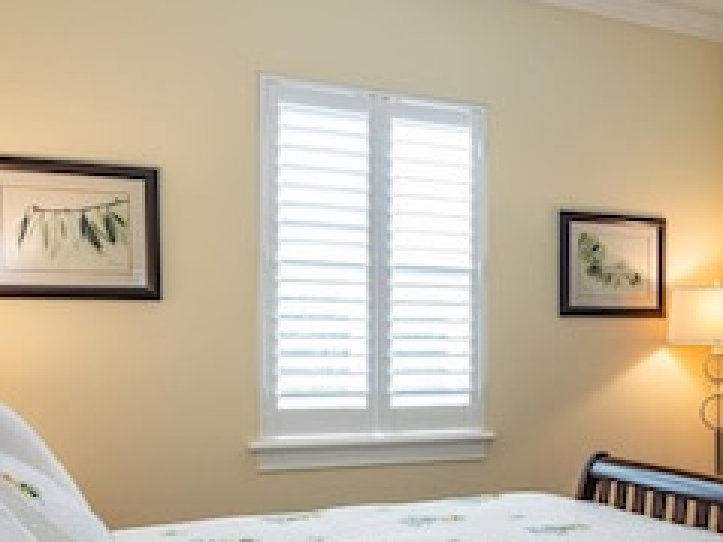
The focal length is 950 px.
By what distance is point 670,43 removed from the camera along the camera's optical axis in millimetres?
4408

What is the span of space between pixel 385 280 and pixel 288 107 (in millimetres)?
746

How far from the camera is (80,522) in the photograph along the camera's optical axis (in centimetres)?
184

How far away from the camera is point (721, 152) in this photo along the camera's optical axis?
4.45m

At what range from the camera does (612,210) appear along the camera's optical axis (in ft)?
13.9

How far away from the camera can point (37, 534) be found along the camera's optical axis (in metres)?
1.60

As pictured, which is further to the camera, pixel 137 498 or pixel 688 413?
pixel 688 413

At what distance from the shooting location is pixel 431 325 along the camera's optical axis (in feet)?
13.0

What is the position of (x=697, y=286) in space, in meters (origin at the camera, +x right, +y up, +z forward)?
(1.56, -0.06, 4.23)

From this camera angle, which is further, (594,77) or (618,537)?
(594,77)

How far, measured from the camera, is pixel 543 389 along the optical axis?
406 cm

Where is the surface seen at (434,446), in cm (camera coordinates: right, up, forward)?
(30, -72, 389)

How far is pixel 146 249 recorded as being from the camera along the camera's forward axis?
3.66 m

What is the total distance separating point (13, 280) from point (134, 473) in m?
0.76

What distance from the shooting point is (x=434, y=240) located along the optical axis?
157 inches

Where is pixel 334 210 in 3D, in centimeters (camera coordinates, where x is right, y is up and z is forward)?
(-8, 23, 388)

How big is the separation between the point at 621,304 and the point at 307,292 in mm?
1414

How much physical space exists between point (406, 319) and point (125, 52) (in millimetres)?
1373

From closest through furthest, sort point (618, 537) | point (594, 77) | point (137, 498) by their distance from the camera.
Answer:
point (618, 537), point (137, 498), point (594, 77)

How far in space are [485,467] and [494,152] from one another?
1338 mm

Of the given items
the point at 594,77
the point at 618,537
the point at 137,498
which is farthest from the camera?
the point at 594,77

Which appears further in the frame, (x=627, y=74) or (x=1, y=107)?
(x=627, y=74)

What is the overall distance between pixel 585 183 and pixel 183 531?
2459 mm
